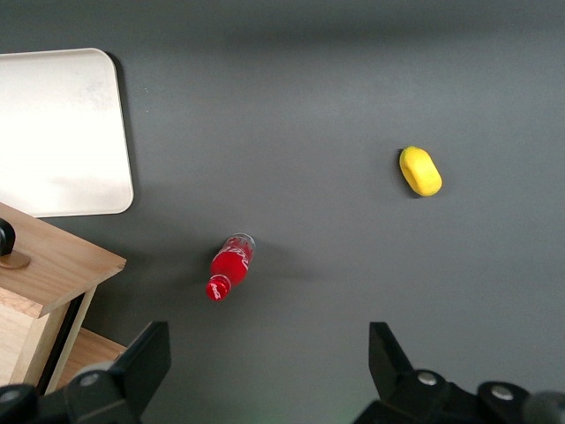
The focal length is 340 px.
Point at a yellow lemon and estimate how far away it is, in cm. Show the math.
Location: (418, 170)
Edges: (407, 147), (432, 195)
Apparent span = sqrt((432 - 407)^2 + (195 - 147)^2) = 54 px
Real span ≈ 8.7 cm
Distance from the camera = focal length * real span / apparent span = 340 * 8.7 / 54 = 54.8 cm
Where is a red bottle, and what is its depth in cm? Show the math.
Location: (230, 264)
Edges: (215, 257), (244, 276)
Apparent span = sqrt((244 - 215)^2 + (276 - 257)^2) = 35 px
Real span ≈ 4.9 cm
Distance from the camera = focal length * real span / apparent span = 340 * 4.9 / 35 = 47.6 cm
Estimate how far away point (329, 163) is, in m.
0.579
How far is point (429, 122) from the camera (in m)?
0.565
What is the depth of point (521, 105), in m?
0.559
